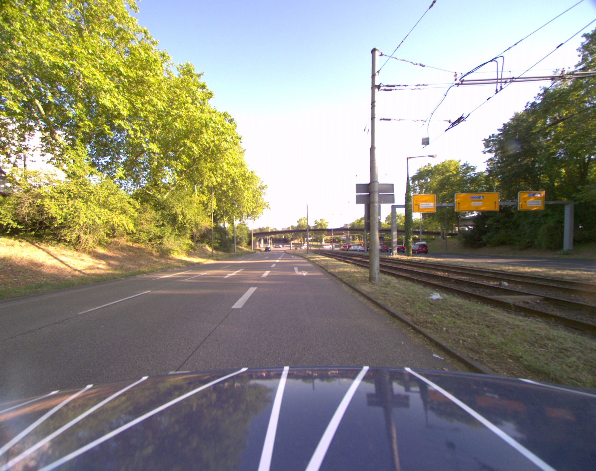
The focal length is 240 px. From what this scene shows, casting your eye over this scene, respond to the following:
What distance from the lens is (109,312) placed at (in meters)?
6.11

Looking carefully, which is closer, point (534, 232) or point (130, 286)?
point (130, 286)

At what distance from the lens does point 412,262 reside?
67.7 feet

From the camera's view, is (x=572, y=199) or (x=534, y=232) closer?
(x=572, y=199)

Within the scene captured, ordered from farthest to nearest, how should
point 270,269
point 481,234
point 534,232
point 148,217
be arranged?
point 481,234 > point 534,232 > point 148,217 > point 270,269

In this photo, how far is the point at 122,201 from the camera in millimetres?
17187

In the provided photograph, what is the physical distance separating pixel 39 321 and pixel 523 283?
16.2 meters

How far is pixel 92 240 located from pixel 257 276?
11.4m

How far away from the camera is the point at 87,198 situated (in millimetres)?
15863

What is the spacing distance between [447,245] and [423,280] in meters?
41.6

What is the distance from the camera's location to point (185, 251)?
1087 inches

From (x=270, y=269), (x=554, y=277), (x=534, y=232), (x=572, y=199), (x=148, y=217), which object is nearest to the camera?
(x=554, y=277)

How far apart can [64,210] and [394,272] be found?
65.2 ft

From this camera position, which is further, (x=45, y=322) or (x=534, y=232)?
(x=534, y=232)

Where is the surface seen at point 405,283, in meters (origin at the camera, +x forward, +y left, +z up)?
(9.90, -4.43, -2.02)

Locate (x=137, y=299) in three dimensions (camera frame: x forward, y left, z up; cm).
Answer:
(764, 550, -219)

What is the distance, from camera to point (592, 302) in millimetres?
6657

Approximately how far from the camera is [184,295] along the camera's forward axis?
8215 millimetres

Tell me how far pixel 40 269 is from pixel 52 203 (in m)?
3.77

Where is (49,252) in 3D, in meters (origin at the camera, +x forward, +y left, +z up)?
(13.39, 14.99, -1.02)

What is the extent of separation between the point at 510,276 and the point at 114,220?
22.0 meters

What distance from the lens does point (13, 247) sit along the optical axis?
12.0 metres

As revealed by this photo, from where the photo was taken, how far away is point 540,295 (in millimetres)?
7685
